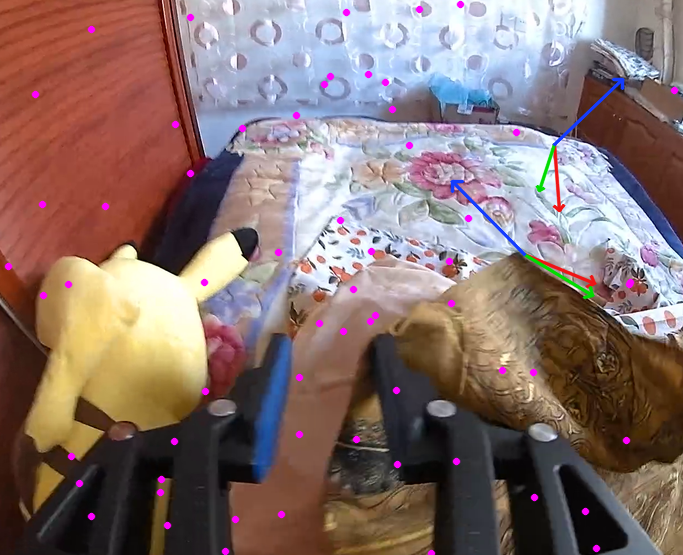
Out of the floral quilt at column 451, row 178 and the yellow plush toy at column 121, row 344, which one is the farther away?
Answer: The floral quilt.
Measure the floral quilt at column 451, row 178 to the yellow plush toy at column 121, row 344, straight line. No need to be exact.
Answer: 805mm.
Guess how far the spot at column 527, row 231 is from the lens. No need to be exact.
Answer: 675mm.
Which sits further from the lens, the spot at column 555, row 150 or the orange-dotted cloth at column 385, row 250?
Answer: The spot at column 555, row 150.
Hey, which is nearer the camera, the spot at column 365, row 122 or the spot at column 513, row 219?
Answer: The spot at column 513, row 219.
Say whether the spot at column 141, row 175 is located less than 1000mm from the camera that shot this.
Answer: Yes.
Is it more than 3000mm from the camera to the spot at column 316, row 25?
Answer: No.
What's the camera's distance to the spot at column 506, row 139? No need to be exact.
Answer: 989mm.
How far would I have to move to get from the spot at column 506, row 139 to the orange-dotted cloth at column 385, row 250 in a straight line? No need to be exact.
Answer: 728mm.
